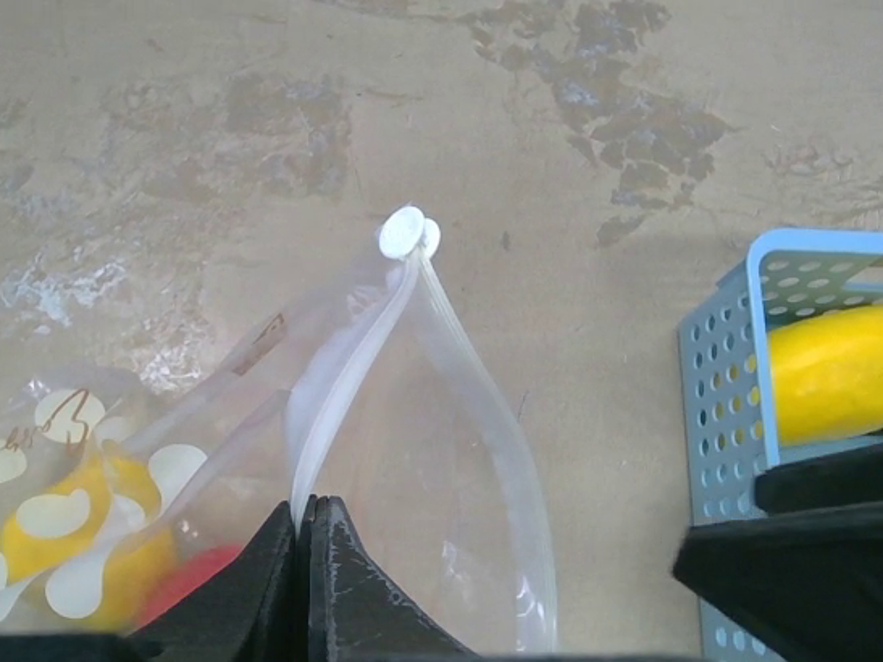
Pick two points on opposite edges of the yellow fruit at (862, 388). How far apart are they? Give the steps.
Real size ≈ 5.9 cm
Opposite edges: (853, 309), (868, 431)
Size in the image = √((868 - 853)² + (431 - 309)²) = 123 px
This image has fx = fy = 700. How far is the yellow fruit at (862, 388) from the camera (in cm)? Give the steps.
Depth = focal length · real size / size in the image = 700 · 5.9 / 123 = 33.6 cm
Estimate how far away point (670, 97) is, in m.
0.417
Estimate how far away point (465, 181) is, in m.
0.398
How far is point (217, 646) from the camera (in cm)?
7.1
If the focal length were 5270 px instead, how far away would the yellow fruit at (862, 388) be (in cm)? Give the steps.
Depth = focal length · real size / size in the image = 5270 · 5.9 / 123 = 252.8 cm
